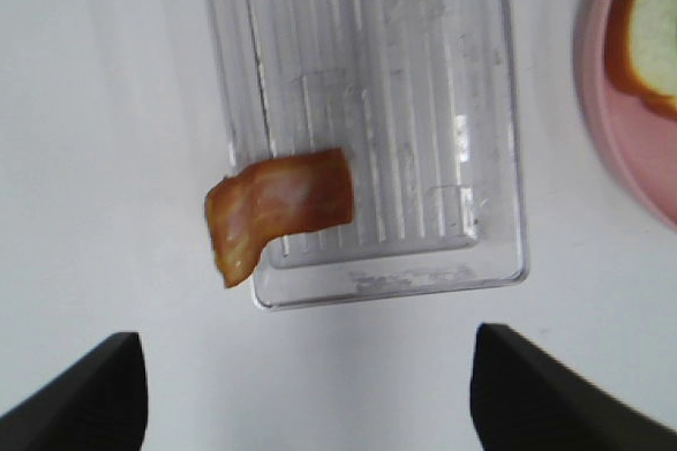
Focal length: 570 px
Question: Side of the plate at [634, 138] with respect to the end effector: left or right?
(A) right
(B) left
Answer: A

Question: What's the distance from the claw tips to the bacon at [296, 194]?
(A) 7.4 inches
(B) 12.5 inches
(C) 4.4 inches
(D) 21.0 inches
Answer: A

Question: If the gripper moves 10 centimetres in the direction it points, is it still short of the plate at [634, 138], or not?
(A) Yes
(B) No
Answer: A

